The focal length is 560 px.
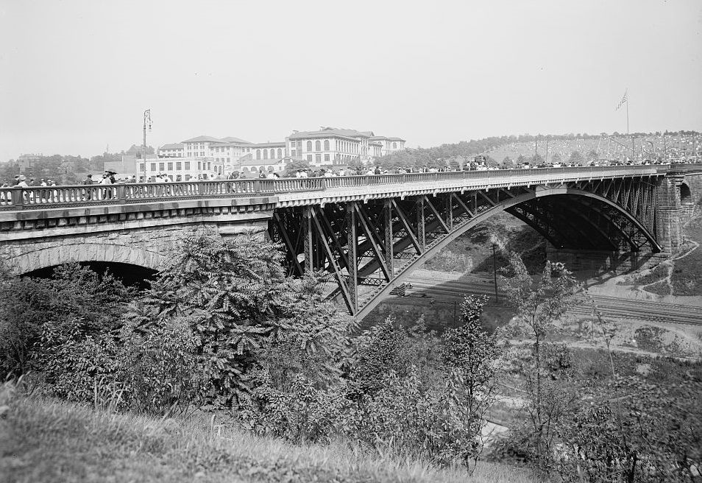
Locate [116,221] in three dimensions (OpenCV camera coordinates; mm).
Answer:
(-6375, -530, 15148)

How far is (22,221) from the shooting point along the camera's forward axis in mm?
13227

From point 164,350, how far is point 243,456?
12.4 ft

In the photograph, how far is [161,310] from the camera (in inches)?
563

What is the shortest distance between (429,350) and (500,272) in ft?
137

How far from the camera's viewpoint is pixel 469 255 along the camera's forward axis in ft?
224

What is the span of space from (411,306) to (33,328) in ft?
136

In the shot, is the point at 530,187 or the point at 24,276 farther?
the point at 530,187

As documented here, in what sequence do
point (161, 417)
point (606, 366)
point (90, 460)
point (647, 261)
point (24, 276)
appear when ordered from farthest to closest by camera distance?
point (647, 261), point (606, 366), point (24, 276), point (161, 417), point (90, 460)

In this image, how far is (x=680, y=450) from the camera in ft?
43.4

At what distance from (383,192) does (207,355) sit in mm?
13809

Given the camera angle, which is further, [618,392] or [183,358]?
[618,392]

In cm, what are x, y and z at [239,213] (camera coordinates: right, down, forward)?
(-358, -89, 1791)

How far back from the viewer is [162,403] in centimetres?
1201

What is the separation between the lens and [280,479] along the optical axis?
8734mm

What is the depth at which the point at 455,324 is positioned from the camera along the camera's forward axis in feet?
150

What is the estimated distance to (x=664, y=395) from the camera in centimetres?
1463

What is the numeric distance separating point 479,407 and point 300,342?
16.7 ft

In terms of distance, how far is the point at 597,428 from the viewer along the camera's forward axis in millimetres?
14656

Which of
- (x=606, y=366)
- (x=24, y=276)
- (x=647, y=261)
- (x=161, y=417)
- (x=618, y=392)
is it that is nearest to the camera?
(x=161, y=417)

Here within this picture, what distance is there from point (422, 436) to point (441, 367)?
18.0ft

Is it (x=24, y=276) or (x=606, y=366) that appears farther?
(x=606, y=366)

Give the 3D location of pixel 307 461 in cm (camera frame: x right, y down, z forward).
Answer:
(-73, 374, 949)
